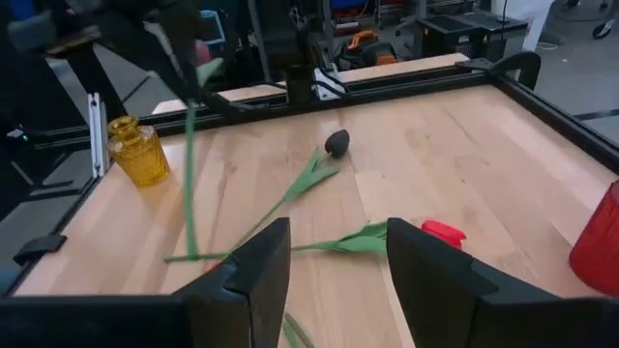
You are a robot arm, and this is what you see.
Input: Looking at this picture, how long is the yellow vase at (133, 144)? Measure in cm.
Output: 11.1 centimetres.
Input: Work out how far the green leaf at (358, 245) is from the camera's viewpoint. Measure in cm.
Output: 32.7 centimetres.
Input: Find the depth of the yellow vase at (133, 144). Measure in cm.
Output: 46.0 centimetres.
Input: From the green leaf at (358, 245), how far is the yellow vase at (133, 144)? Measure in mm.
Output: 358 millimetres.
